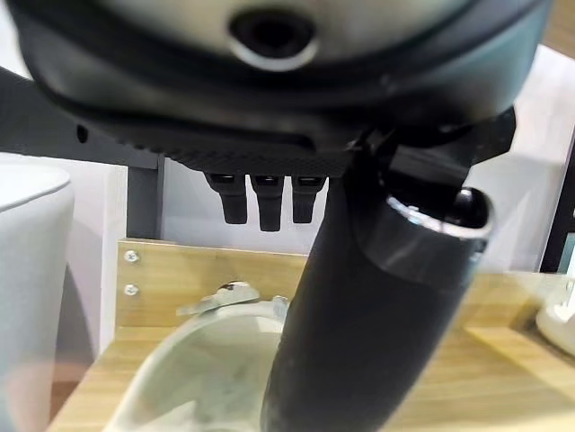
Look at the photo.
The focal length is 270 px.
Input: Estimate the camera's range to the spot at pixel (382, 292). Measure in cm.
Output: Approximately 6 cm.
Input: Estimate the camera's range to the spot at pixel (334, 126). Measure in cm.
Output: Approximately 6 cm.
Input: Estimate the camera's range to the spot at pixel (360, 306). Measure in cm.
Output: Approximately 7 cm.
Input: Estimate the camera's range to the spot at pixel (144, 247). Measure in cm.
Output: Approximately 31 cm.
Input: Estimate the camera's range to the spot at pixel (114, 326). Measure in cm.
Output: Approximately 32 cm.
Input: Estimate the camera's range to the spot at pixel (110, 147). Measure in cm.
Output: Approximately 22 cm.
